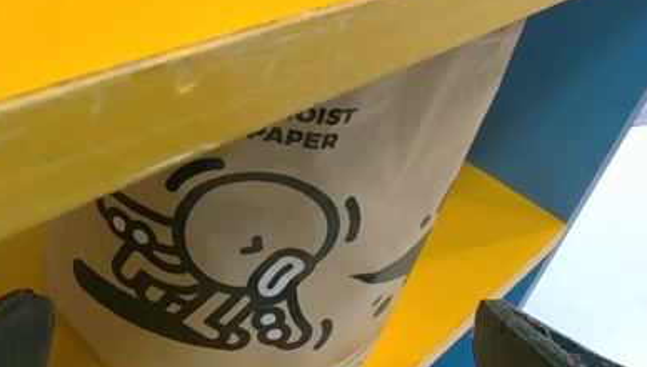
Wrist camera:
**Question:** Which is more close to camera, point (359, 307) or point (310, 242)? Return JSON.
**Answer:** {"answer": "point (310, 242)"}

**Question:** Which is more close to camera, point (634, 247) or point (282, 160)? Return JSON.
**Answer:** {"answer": "point (282, 160)"}

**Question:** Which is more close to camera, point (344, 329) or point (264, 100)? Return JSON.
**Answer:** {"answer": "point (264, 100)"}

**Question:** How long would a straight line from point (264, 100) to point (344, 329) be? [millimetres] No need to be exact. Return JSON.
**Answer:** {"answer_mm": 121}

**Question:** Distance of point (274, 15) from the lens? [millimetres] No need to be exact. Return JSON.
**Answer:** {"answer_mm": 68}

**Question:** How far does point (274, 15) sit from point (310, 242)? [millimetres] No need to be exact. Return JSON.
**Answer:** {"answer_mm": 91}

